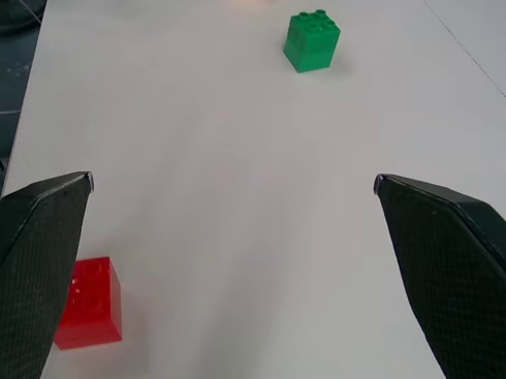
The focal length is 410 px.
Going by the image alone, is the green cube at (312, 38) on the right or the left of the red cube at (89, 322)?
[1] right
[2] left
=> [1] right
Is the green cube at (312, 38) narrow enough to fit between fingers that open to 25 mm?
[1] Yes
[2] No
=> [2] No
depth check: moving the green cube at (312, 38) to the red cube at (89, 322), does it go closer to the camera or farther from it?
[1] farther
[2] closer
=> [2] closer
